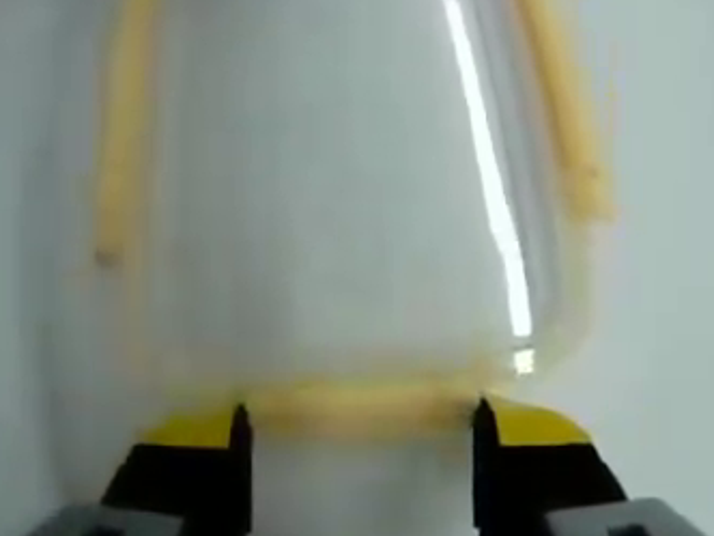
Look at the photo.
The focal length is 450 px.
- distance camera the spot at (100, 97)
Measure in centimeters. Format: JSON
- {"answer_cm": 13.4}
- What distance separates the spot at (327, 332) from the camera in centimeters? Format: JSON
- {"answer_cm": 12.7}
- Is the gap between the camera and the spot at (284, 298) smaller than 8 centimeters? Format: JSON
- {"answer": false}
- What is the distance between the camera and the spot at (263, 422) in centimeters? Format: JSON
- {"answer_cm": 12.5}
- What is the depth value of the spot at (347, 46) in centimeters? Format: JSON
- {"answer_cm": 13.4}
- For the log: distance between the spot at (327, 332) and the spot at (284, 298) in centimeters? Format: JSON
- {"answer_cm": 1.6}
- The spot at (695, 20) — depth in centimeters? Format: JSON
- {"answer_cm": 13.5}
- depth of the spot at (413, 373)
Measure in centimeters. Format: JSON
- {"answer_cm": 12.6}
